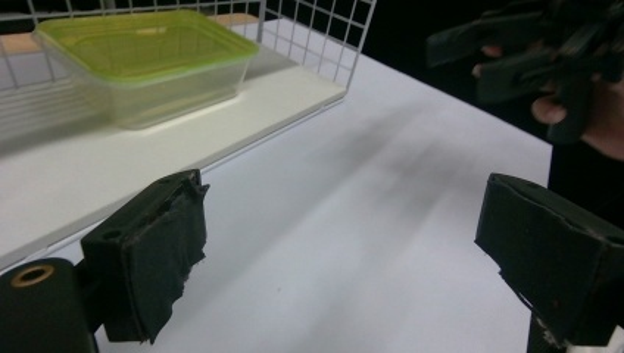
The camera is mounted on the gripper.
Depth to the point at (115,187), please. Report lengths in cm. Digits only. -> 20.8
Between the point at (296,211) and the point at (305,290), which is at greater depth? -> point at (296,211)
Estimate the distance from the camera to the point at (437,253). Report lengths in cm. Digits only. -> 24.8
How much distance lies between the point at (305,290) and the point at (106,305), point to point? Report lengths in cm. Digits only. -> 14.7
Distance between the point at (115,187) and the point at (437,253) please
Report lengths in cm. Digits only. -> 23.6
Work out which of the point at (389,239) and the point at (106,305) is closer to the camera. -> point at (106,305)
